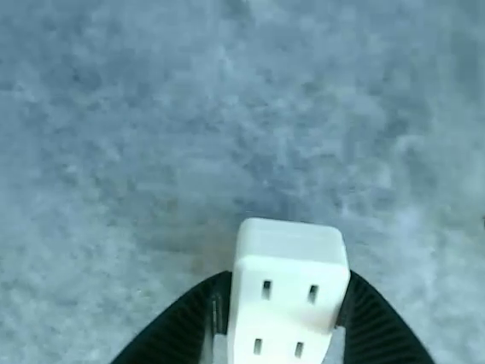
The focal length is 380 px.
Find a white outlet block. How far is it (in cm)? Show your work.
Position in the image: (289, 283)
Edges: (230, 295), (341, 308)
Apparent size = √((341 − 230)² + (308 − 295)²) = 112 px
Physical size ≈ 3.2 cm
Distance = focal length × physical size / apparent size = 380 × 3.2 / 112 = 10.9 cm
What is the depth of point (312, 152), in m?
0.12
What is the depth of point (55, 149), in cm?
12.2
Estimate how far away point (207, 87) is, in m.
0.11
